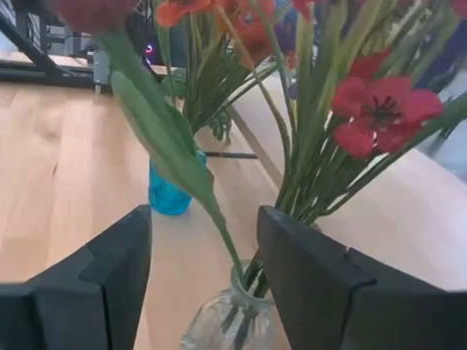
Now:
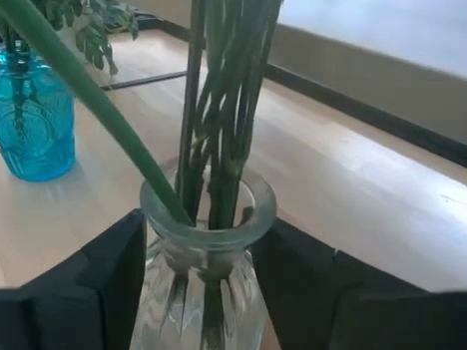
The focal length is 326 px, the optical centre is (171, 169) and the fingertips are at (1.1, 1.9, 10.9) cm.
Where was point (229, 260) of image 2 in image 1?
[257, 310]
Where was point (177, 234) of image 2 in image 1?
[238, 291]
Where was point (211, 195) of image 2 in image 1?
[259, 280]
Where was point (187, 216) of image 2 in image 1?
[245, 284]
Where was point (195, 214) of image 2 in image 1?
[250, 284]
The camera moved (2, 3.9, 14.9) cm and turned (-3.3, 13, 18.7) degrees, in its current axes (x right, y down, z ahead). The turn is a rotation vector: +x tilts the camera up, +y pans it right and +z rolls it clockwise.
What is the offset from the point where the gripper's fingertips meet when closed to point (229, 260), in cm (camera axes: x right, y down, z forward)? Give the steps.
Same point in image 1: (257, 310)
Lens distortion: small, but there's too little parallax to triangulate reliably
Depth ≈ 9.3 cm
Right of the camera = (x - centre x) * depth / focal length = (229 - 171) * 9.3 / 326 = 1.7 cm
Down from the camera = (y - centre y) * depth / focal length = (260 - 169) * 9.3 / 326 = 2.6 cm
From the fingertips = (right, down, depth) - fingertips = (1.7, 2.6, 9.3) - (1.1, 1.9, 10.9) = (0.6, 0.7, -1.6) cm
Between the fingers? yes
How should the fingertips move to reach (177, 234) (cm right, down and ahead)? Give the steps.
Same point in image 1: (238, 291)
Lens distortion: small, but there's too little parallax to triangulate reliably
Depth ≈ 8.9 cm
Right of the camera = (x - centre x) * depth / focal length = (177 - 171) * 8.9 / 326 = 0.2 cm
Down from the camera = (y - centre y) * depth / focal length = (234 - 169) * 8.9 / 326 = 1.8 cm
From the fingertips = (right, down, depth) - fingertips = (0.2, 1.8, 8.9) - (1.1, 1.9, 10.9) = (-0.9, -0.1, -2.0) cm
Between the fingers? yes
